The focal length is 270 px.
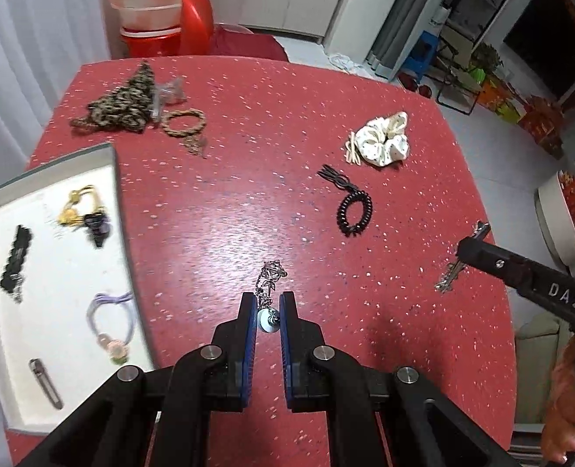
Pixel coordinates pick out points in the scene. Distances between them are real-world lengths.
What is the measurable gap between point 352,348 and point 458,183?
0.36 meters

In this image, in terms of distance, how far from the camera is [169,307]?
0.770 ft

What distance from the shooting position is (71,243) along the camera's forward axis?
222 mm

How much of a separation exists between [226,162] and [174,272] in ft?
0.47

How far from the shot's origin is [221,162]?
310mm

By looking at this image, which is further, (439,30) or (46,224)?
(439,30)

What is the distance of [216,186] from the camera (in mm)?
296

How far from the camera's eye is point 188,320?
0.23 metres

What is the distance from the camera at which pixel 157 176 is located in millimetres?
282

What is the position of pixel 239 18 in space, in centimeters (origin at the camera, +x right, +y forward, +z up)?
(-26.7, 125.4, 132.5)

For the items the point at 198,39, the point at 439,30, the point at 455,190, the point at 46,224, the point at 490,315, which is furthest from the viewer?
the point at 439,30

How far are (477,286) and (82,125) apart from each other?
2.033ft

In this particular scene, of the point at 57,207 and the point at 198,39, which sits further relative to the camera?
the point at 198,39

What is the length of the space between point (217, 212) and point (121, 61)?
0.37m

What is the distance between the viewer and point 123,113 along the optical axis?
277 millimetres

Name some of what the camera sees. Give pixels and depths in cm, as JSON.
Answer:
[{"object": "red speckled table", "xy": [222, 203], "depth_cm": 28.9}, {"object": "pale bead", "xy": [267, 320], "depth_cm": 13.0}, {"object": "white tray", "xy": [47, 273], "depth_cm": 20.2}]

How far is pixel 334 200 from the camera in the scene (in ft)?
1.07

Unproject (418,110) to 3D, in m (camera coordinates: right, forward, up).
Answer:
(0.281, 0.480, 0.255)
